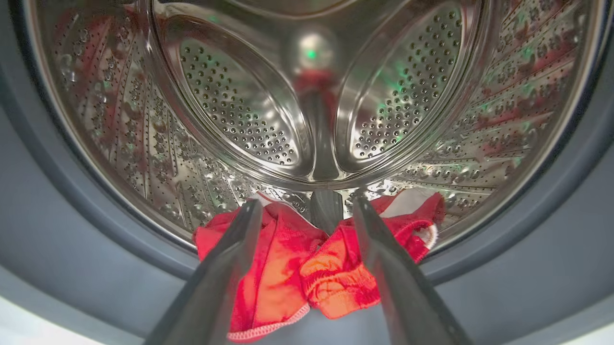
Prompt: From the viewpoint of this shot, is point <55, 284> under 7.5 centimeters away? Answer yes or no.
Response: no

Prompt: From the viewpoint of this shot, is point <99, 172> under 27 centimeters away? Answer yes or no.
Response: yes

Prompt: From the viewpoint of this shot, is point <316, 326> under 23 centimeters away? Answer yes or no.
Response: yes

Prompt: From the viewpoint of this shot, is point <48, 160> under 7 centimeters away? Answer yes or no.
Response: no

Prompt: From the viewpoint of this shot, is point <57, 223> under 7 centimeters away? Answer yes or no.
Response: no

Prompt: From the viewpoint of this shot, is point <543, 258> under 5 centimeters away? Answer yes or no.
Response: no

